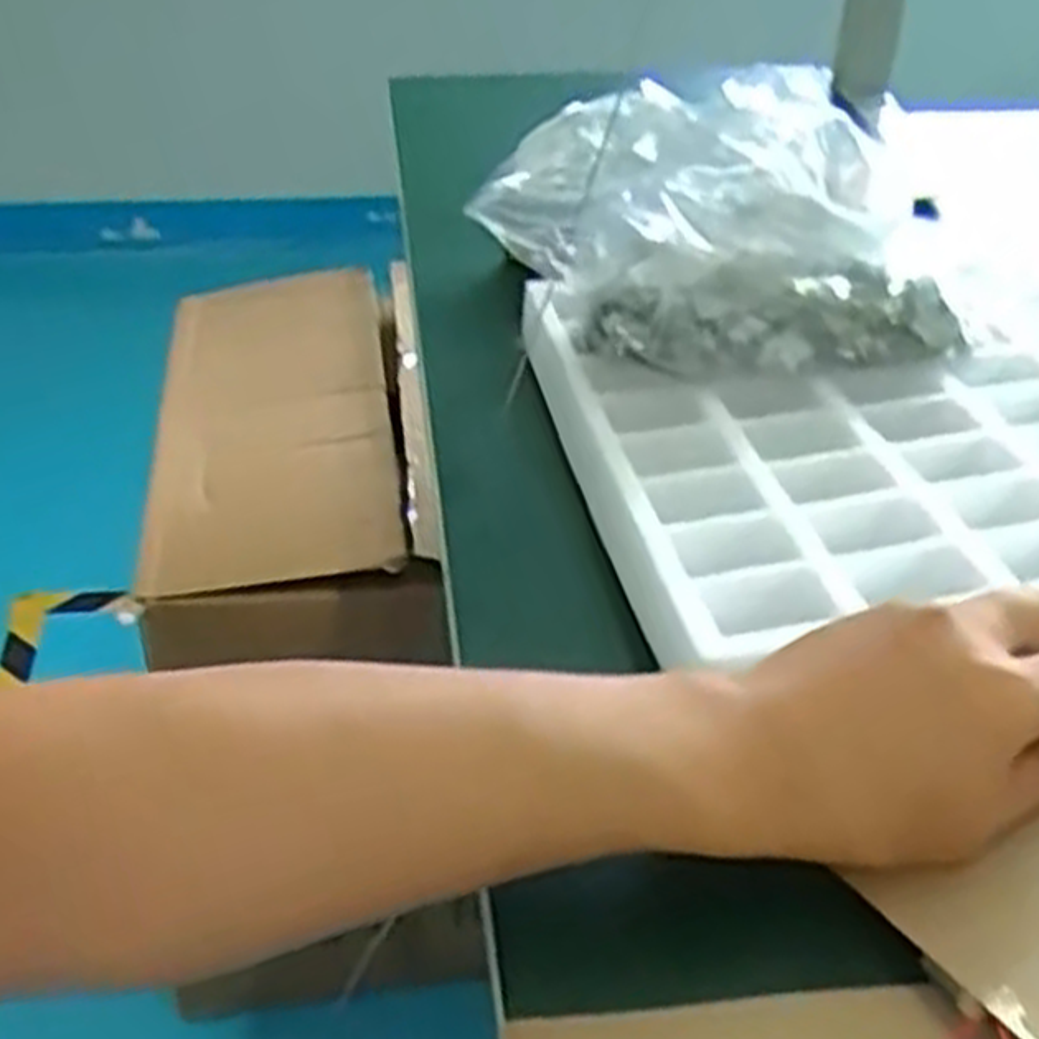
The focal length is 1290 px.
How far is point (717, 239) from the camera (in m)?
0.653
